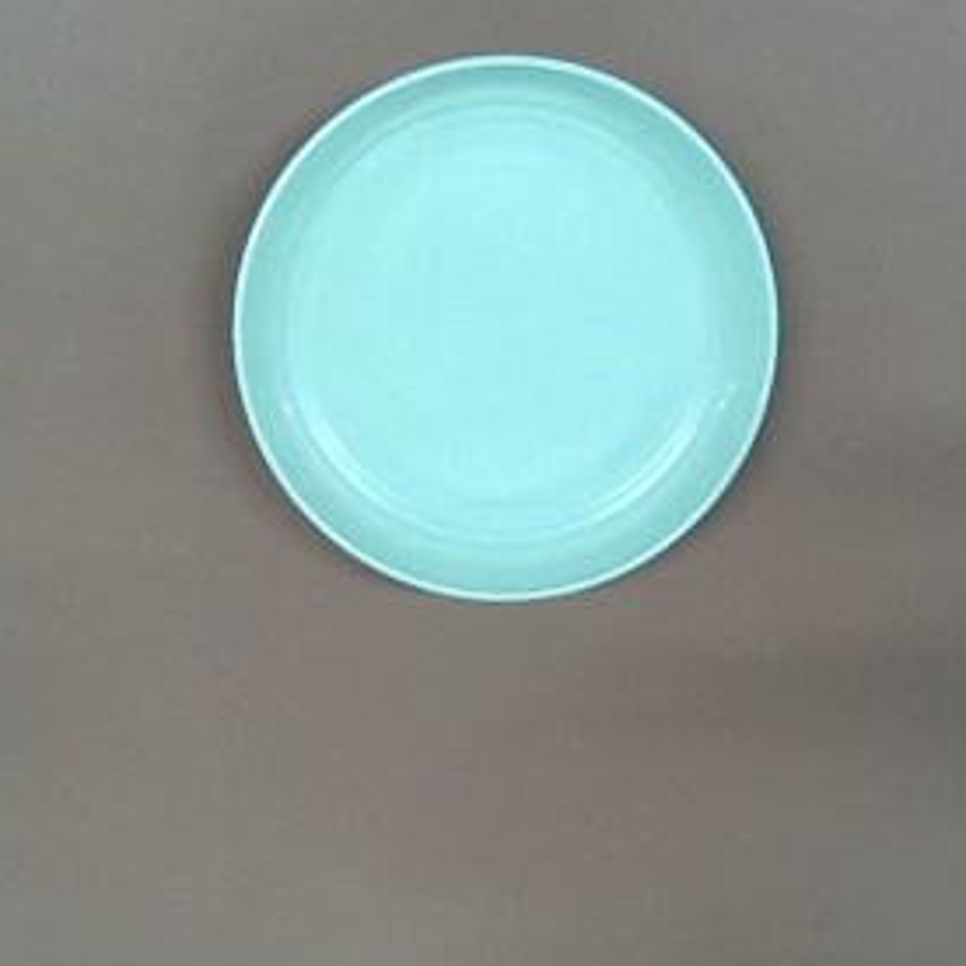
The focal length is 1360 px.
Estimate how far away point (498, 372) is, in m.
0.52
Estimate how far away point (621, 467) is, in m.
0.53
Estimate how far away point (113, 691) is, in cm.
56.3
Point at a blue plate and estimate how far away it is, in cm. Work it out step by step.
Location: (509, 316)
Opposite edges: (505, 57), (505, 600)
Size in pixels = 600 - 57 = 543 px
Actual size ≈ 19.9 cm
Depth = focal length · actual size / size in pixels = 1360 · 19.9 / 543 = 49.8 cm
